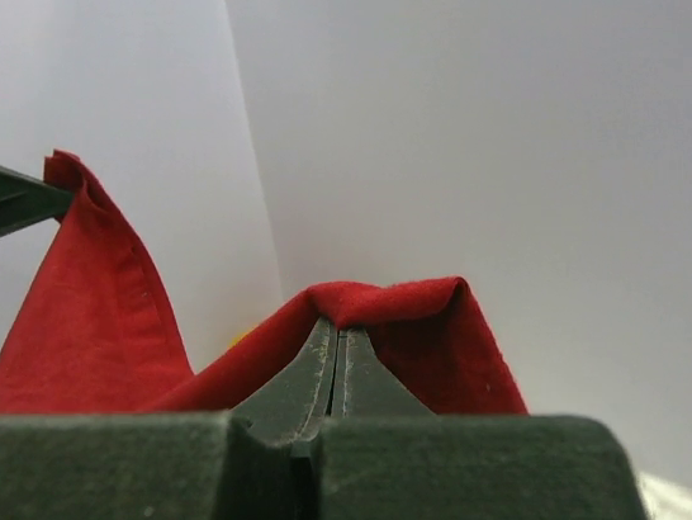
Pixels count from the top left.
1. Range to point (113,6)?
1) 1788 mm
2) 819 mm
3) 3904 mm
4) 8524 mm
2) 819 mm
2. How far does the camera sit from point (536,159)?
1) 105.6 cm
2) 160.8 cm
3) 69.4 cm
3) 69.4 cm
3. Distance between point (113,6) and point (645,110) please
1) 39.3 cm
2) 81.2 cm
2) 81.2 cm
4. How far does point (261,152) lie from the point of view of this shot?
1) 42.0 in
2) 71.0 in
1) 42.0 in
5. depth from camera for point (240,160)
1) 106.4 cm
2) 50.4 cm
1) 106.4 cm
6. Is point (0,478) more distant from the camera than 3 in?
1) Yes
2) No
2) No
